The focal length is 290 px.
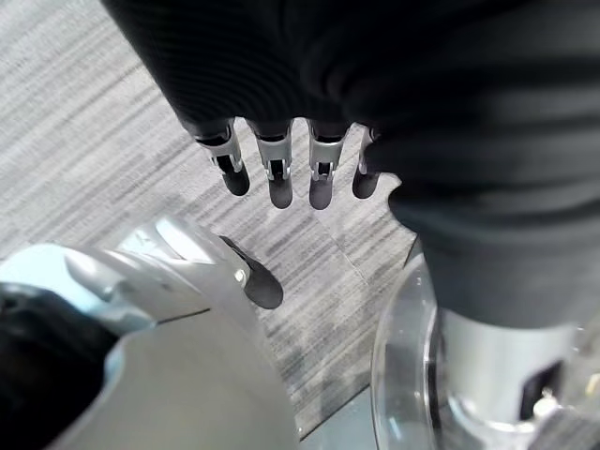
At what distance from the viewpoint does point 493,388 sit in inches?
2.94

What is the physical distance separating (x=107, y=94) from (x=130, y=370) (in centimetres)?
58.8

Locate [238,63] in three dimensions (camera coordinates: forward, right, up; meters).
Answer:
(0.072, -0.017, 0.044)

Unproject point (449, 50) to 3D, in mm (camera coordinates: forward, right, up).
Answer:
(43, 21, 28)

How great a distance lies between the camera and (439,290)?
0.237 ft

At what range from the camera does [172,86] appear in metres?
0.083

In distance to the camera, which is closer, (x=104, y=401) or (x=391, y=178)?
(x=104, y=401)

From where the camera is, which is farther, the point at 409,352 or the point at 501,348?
the point at 409,352

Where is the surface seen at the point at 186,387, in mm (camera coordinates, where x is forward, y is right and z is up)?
(108, -44, -54)

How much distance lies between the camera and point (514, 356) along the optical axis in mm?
66

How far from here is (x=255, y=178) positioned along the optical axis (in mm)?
545

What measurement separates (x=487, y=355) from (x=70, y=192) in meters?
0.655

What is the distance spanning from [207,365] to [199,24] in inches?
4.71

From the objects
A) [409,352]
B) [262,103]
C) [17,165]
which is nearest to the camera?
[262,103]

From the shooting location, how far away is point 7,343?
0.280ft

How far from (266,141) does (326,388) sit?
0.560 meters

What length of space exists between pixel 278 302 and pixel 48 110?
0.524m

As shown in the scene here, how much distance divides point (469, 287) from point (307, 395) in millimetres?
597

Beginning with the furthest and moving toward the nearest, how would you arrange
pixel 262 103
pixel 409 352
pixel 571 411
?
1. pixel 409 352
2. pixel 571 411
3. pixel 262 103

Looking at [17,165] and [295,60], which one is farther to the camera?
[17,165]

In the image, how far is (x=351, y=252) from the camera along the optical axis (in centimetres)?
56.8

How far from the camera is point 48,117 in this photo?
0.506 m

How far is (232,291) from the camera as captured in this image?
0.271 metres
